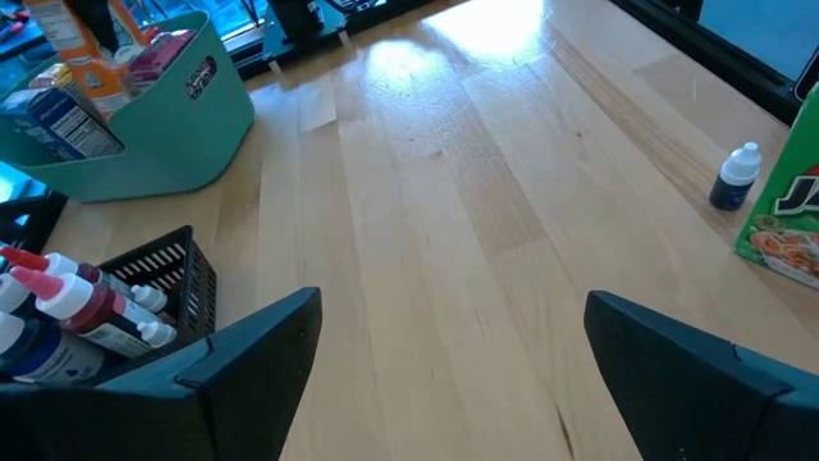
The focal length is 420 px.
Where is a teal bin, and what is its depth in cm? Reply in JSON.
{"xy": [181, 128], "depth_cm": 42.2}
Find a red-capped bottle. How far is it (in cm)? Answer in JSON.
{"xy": [100, 315], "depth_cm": 27.6}
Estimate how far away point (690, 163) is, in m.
0.299
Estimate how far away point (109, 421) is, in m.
0.043
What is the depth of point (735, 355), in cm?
6.9
